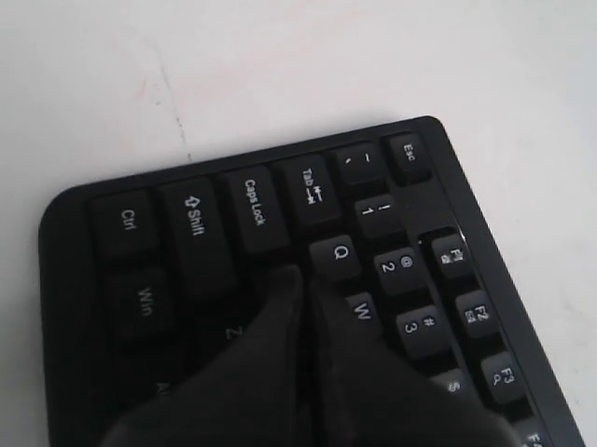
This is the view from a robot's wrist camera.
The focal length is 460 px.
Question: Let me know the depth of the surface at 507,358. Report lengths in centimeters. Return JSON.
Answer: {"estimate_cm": 14.0}

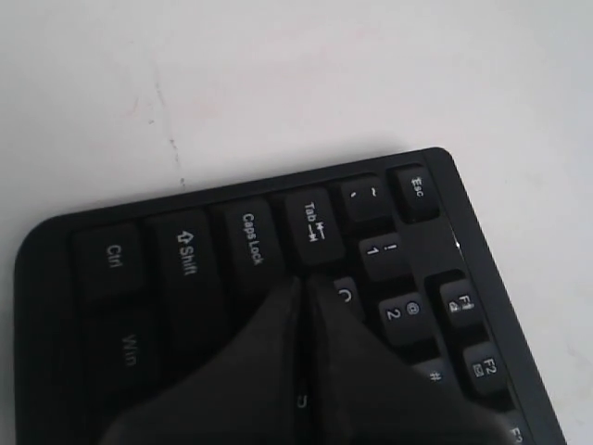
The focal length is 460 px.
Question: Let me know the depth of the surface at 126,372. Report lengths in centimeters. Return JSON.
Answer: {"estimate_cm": 11.6}

